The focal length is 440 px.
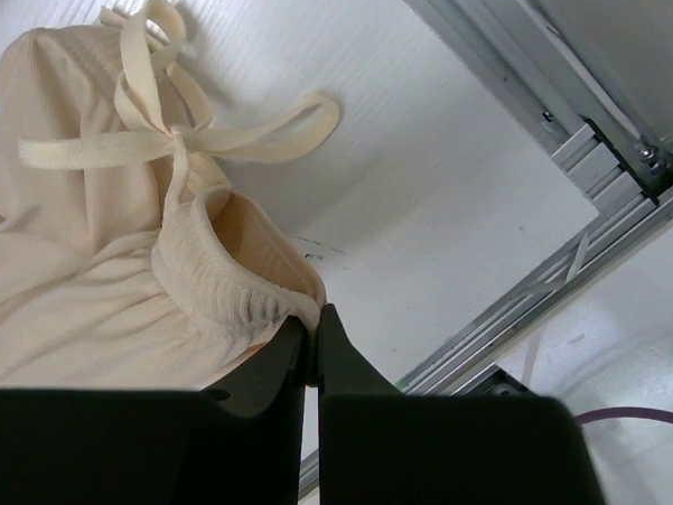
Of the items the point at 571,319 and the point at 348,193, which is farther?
the point at 571,319

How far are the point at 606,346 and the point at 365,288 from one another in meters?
0.197

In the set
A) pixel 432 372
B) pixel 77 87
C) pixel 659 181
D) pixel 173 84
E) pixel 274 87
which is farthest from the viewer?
pixel 432 372

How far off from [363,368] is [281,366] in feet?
0.056

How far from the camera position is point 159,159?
0.654 ft

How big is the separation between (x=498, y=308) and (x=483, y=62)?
17.9cm

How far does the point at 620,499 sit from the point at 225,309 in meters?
0.501

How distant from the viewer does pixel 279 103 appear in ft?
0.795

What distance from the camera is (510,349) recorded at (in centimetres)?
33.1

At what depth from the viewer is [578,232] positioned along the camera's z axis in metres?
0.296

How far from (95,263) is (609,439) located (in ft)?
1.435

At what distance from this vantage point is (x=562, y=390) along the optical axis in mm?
355

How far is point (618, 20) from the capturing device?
0.229m

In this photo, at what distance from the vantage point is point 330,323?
0.123 metres

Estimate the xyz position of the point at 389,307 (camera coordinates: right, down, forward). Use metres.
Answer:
(0.037, 0.039, 0.312)

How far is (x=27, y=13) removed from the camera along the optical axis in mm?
215

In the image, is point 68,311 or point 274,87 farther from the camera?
point 274,87

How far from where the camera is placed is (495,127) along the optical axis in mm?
255

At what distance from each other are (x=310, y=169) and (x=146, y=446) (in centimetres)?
23.8

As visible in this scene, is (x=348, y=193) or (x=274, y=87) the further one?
(x=348, y=193)

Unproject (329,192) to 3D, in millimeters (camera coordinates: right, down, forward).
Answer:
(-4, -37, 268)

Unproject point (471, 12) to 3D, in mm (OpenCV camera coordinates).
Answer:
(75, -132, 244)

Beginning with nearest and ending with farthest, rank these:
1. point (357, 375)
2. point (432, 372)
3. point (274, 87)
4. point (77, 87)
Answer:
point (357, 375) → point (77, 87) → point (274, 87) → point (432, 372)
